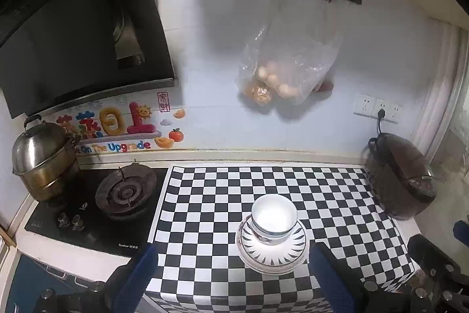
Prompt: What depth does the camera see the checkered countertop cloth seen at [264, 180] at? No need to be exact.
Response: It's about 75cm away.

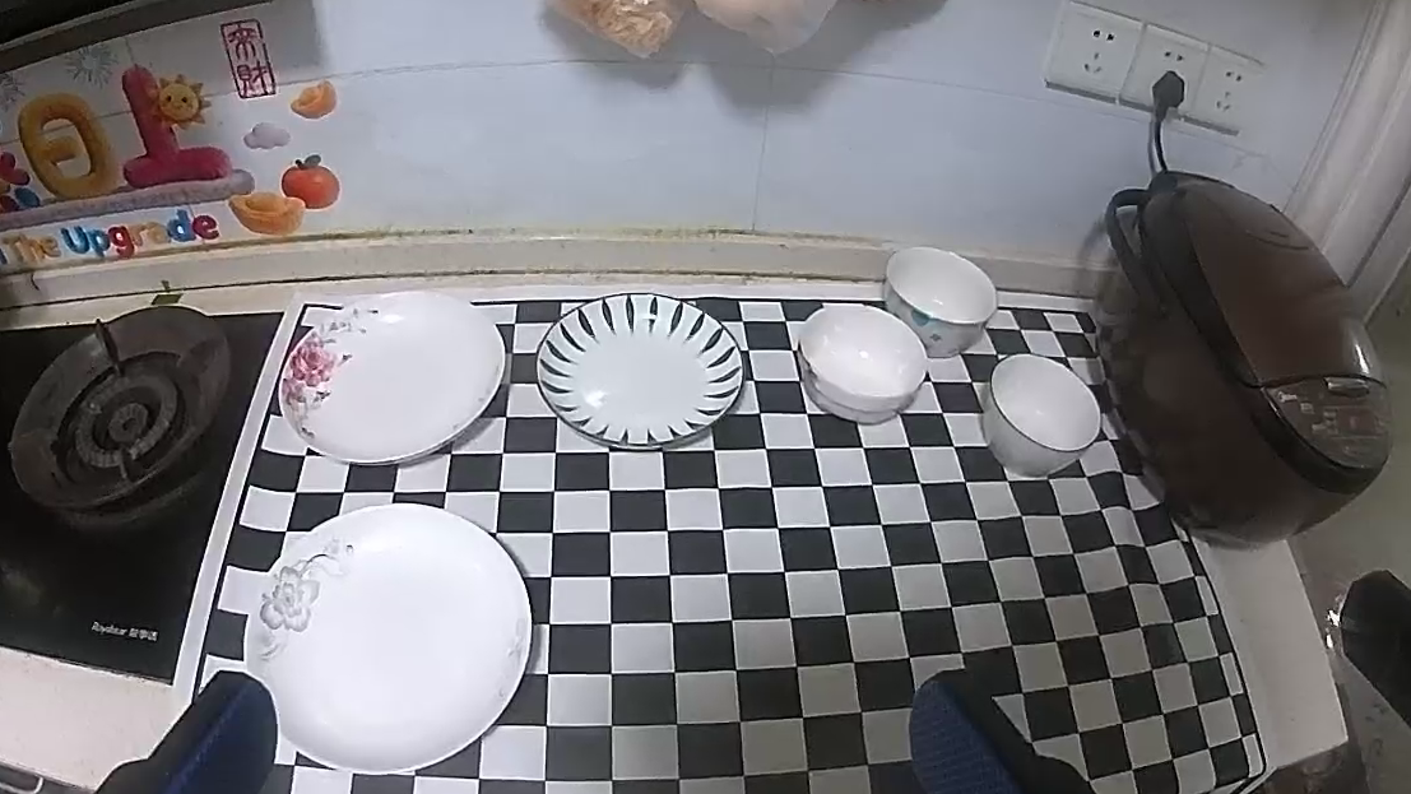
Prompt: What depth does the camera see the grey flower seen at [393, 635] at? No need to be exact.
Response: It's about 54cm away.

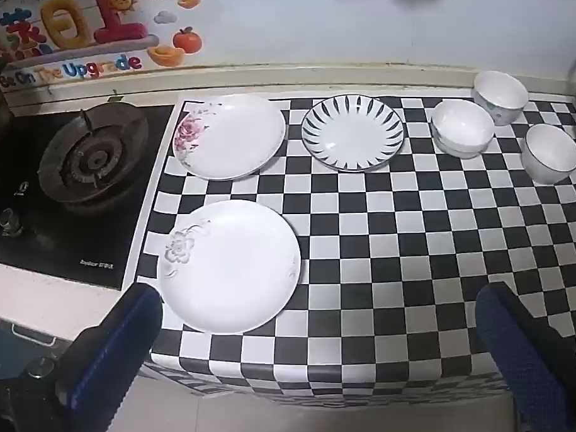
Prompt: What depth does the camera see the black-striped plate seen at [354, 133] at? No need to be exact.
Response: It's about 69cm away.

